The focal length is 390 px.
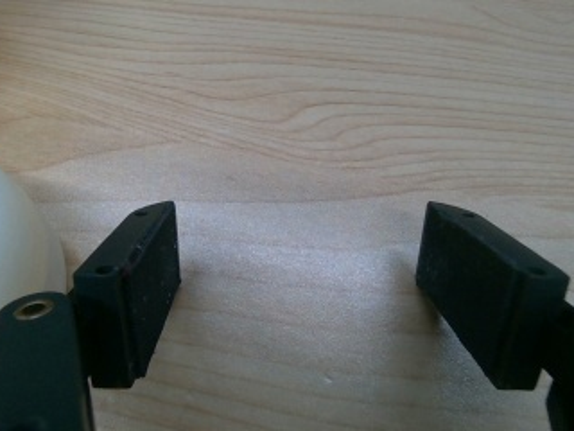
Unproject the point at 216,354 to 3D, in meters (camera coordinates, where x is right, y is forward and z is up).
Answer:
(-0.018, 0.096, -0.035)

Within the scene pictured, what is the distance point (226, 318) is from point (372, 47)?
117mm

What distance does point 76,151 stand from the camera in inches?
4.90

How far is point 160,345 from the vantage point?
9.7 cm

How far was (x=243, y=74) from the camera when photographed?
14.4cm

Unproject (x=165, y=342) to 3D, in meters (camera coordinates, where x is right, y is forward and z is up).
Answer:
(-0.031, 0.097, -0.032)

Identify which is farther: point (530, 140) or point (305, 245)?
point (530, 140)

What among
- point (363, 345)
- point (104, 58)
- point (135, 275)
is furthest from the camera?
point (104, 58)

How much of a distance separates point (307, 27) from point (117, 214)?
105 mm

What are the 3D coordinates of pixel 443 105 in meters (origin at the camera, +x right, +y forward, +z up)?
(0.055, 0.139, 0.039)

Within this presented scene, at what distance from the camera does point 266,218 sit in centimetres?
11.5

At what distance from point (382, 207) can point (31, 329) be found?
0.09m

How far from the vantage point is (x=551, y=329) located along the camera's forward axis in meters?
0.07

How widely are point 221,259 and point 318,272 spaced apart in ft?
0.09

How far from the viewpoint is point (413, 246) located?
0.370 ft

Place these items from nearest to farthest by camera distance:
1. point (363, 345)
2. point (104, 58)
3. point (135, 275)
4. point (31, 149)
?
point (135, 275), point (363, 345), point (31, 149), point (104, 58)

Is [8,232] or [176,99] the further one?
[176,99]

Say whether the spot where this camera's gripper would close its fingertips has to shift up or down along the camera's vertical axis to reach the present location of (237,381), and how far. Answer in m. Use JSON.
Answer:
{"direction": "down", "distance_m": 0.034}

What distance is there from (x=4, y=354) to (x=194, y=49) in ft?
0.43

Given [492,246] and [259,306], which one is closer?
[492,246]

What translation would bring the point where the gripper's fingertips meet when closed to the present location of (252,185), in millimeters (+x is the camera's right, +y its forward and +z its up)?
(-14, 8, 16)

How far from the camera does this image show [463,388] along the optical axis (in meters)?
0.10

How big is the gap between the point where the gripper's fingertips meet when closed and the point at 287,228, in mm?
4

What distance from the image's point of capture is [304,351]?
0.10 m

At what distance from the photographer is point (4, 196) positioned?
81 millimetres

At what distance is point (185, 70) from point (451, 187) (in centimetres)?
10.2

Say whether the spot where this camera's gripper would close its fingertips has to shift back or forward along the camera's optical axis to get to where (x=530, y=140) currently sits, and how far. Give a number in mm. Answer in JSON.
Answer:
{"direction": "forward", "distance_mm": 20}
